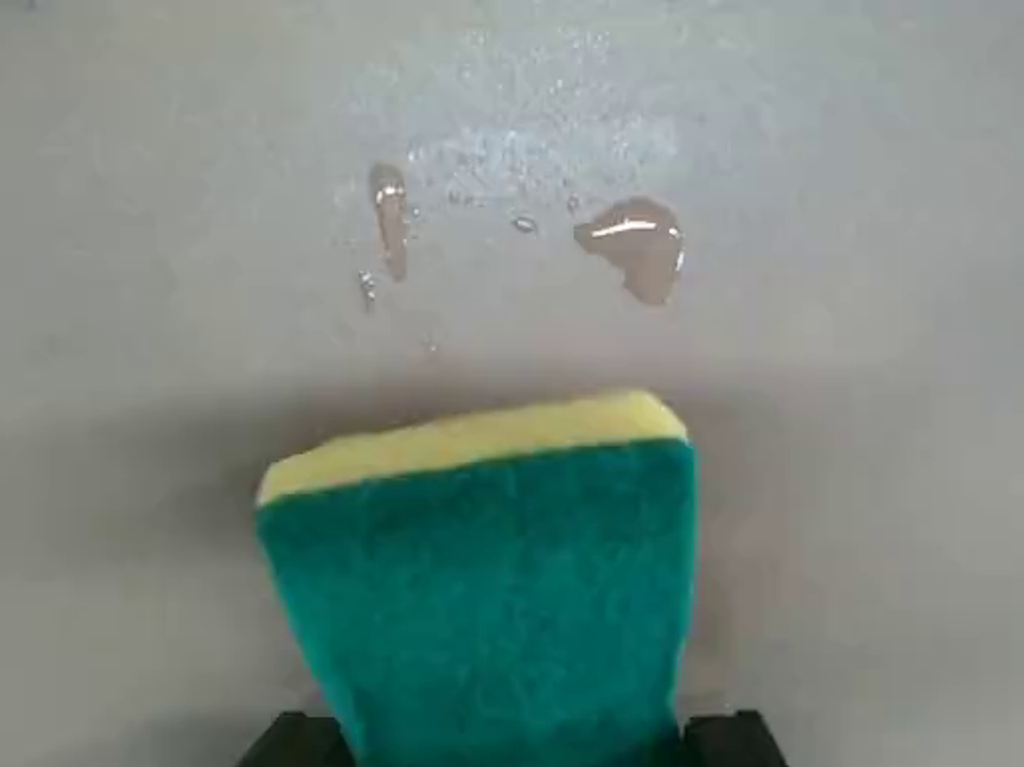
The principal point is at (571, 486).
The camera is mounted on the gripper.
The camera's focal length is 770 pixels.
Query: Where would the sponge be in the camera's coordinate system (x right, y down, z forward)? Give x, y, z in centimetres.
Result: (-1.4, 1.3, 12.0)
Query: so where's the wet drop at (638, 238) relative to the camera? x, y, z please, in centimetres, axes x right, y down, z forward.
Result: (1.3, -4.7, 14.6)
